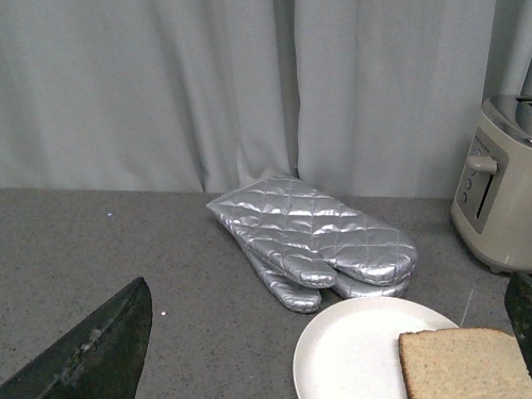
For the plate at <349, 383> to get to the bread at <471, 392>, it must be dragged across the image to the right.
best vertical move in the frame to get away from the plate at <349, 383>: up
